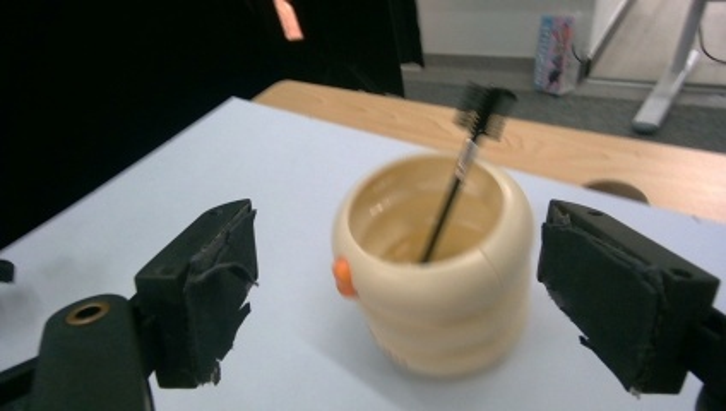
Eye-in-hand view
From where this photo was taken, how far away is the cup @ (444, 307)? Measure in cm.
About 16.3cm
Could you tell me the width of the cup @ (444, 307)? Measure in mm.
About 92mm
